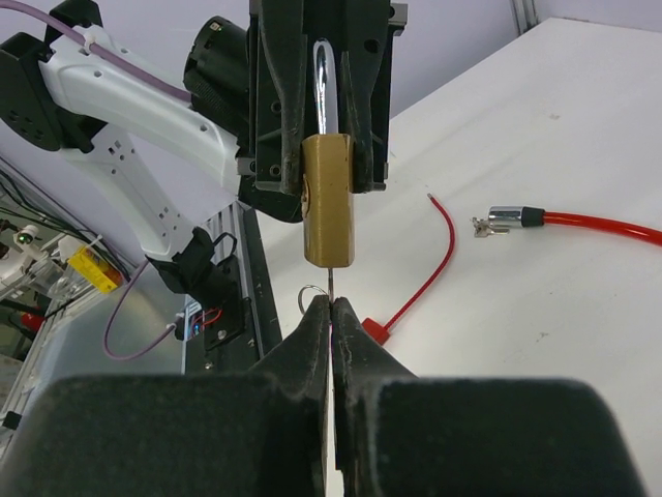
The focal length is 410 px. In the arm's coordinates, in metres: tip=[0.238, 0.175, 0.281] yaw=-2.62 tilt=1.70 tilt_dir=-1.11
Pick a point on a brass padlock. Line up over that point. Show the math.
Brass padlock: at (327, 204)
Going straight down, the gripper lands at: (332, 303)
Error right in the picture ≈ 0.020 m
Error up in the picture ≈ -0.003 m
Picture right, in the arm's axes = (cos(yaw), sin(yaw)) = (cos(-2.62), sin(-2.62)) = (-0.867, -0.498)
Picture up, in the arm's axes = (-sin(yaw), cos(yaw)) = (0.498, -0.867)
Move = error right * picture right + error up * picture up = 0.020 * (-0.867, -0.498) + (-0.003) * (0.498, -0.867) = (-0.019, -0.007) m
Target = tip + move = (0.238, 0.175) + (-0.019, -0.007) = (0.219, 0.168) m
Distance to move = sqrt((-0.019)^2 + (-0.007)^2) = 0.02025 m
Lined up before the move (within 0.02 m)? 0.02025 >= 0.02, so no
